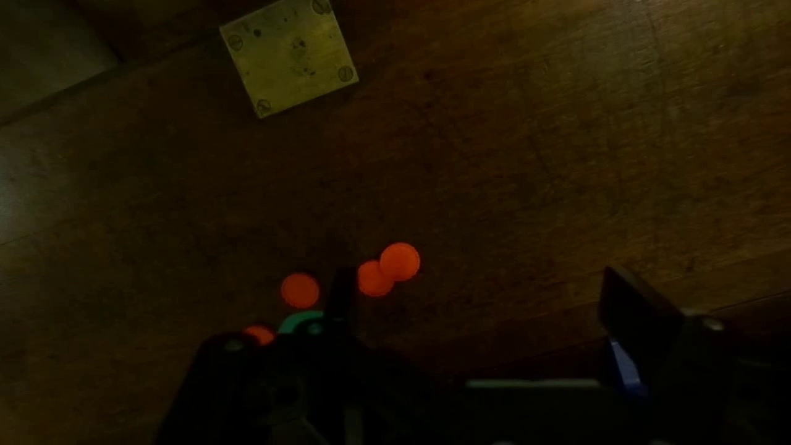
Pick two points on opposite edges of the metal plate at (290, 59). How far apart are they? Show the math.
Actual span ≈ 7.8 cm
Edges: (238, 71), (341, 32)
Apparent span = sqrt((341 - 238)^2 + (71 - 32)^2) = 110 px
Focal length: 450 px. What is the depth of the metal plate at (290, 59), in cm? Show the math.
Distance = focal length * actual span / apparent span = 450 * 7.8 / 110 = 31.9 cm
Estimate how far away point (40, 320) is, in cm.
41.5
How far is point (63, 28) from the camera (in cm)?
60.8
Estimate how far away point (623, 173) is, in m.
0.328
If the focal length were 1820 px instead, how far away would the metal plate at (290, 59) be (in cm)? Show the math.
Distance = focal length * actual span / apparent span = 1820 * 7.8 / 110 = 129.1 cm
